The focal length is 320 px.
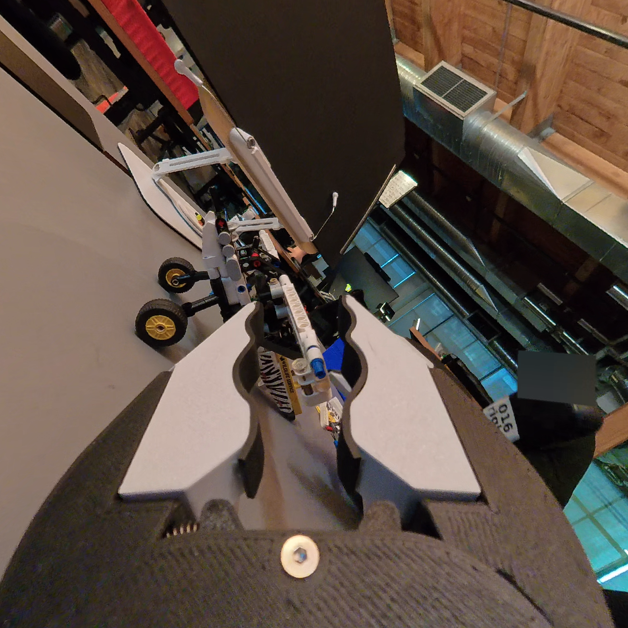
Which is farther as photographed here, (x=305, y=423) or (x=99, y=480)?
(x=305, y=423)

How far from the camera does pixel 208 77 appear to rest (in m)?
0.326

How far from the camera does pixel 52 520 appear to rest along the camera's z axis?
54 mm

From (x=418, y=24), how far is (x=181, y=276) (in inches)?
203.26

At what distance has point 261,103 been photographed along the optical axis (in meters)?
0.382

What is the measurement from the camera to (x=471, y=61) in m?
3.683

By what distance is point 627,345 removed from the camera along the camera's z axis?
11.618 ft

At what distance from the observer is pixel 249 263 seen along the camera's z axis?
234 millimetres

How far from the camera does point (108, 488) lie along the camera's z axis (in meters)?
0.060

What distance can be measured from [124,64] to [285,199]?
155.0 cm

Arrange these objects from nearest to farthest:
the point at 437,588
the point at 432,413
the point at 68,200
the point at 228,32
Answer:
the point at 437,588 < the point at 432,413 < the point at 68,200 < the point at 228,32

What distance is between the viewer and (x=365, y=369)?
0.094m

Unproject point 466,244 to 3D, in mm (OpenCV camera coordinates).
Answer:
(2294, -1011, 5017)

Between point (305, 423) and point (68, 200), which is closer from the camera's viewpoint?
point (68, 200)

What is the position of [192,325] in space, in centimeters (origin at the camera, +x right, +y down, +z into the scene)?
(-10.9, 1.2, 28.3)

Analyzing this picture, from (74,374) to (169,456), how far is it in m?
0.108

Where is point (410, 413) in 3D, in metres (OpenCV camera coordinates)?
(0.024, 0.026, 0.080)

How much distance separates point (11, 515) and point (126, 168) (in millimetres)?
432

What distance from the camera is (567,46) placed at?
268.5cm

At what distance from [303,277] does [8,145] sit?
257.1cm

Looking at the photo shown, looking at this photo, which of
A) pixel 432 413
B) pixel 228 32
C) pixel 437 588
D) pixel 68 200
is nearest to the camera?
pixel 437 588

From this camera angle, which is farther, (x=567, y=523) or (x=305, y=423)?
(x=305, y=423)

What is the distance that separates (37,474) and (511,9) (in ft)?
13.967
